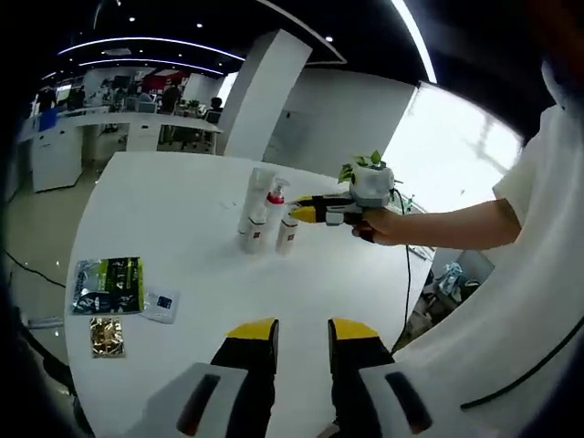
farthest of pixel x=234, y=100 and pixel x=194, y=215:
pixel x=234, y=100
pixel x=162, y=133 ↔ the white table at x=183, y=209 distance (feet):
11.0
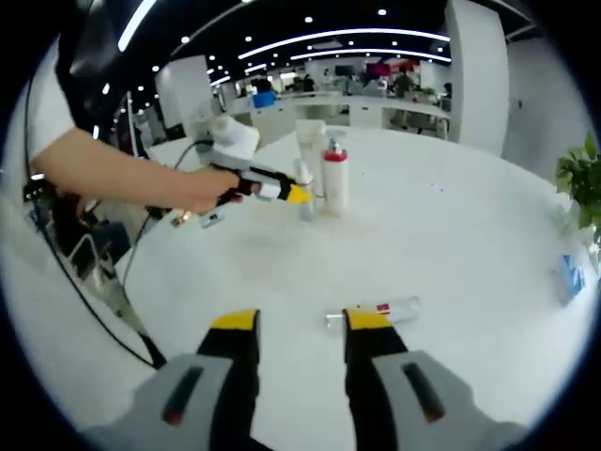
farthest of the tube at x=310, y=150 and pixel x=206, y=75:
pixel x=206, y=75
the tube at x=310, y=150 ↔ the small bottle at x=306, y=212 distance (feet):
0.4
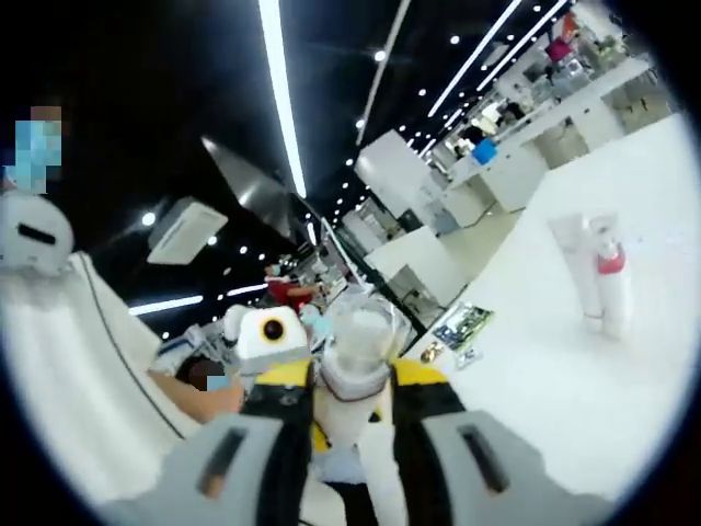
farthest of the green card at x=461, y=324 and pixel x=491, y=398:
green card at x=461, y=324
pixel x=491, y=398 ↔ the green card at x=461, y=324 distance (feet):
0.8
